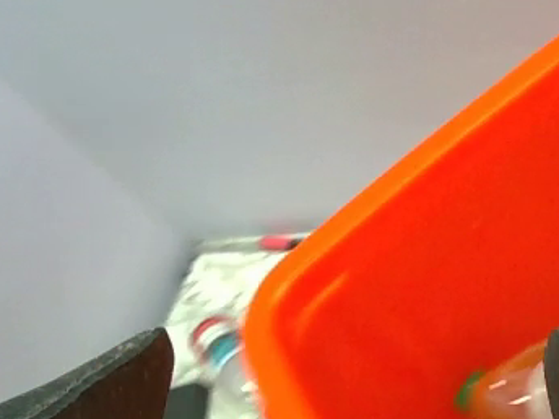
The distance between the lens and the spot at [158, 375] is 14.4 cm.
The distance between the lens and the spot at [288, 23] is 62.1 cm.
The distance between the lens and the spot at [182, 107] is 79.5 cm.
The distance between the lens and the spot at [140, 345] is 13.8 cm.
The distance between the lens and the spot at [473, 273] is 35.9 cm.
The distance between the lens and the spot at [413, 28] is 56.4 cm.
